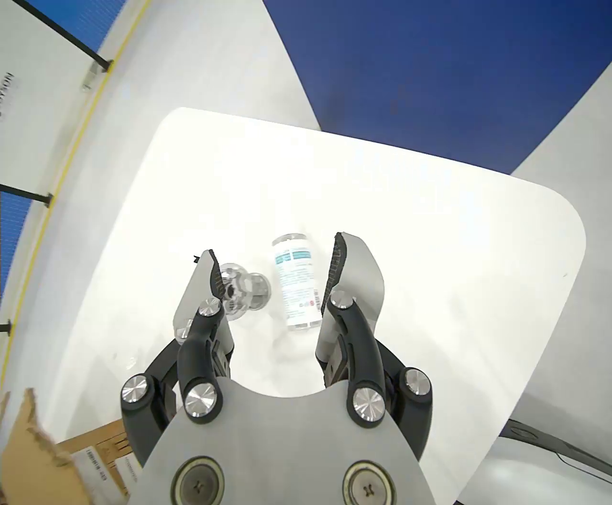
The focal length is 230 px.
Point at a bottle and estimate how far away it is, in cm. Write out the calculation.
Location: (295, 287)
Endpoints: (288, 234), (303, 327)
Span in the image = √((303 - 288)² + (327 - 234)²) = 94 px
Real span ≈ 9.0 cm
Distance = focal length · real span / span in the image = 230 · 9.0 / 94 = 22.0 cm
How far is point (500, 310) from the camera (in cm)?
18.1
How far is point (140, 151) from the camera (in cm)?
157.4
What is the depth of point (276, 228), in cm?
28.6
